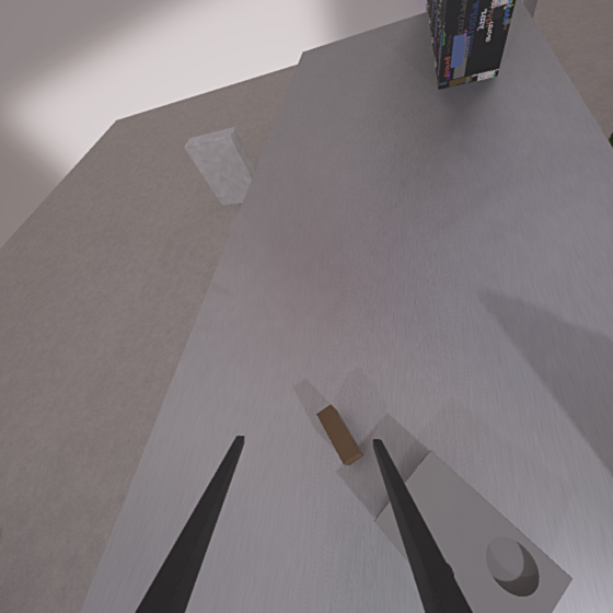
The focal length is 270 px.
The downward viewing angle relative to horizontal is 55 deg.
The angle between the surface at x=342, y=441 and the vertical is 90 deg.
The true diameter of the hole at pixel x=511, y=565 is 38 millimeters.
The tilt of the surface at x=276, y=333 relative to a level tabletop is 0 deg.
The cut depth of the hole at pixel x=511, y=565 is 8 millimeters.
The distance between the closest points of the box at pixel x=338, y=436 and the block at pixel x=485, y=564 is 49 millimeters.
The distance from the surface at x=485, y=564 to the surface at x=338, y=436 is 161 millimeters.
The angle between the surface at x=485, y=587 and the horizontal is 0 deg.
